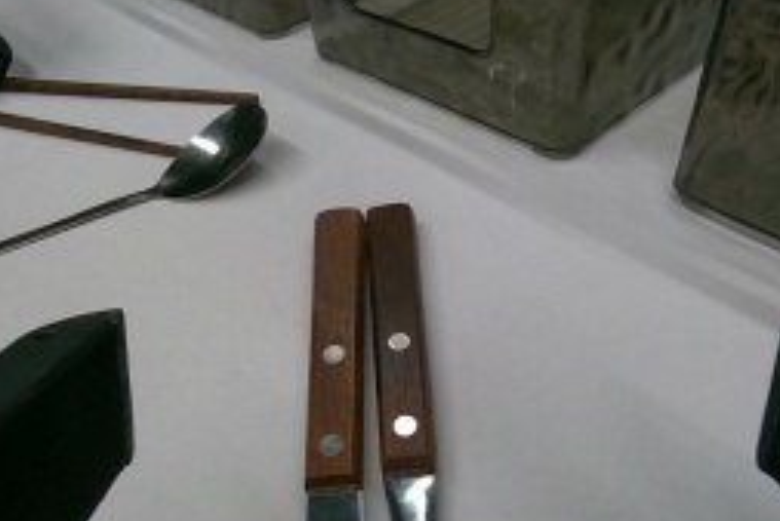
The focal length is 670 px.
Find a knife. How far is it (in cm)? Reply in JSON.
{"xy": [393, 223], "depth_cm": 21.3}
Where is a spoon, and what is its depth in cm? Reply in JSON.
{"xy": [214, 152], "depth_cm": 24.8}
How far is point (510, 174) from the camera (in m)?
0.242
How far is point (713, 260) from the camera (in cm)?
20.0
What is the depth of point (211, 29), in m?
0.365
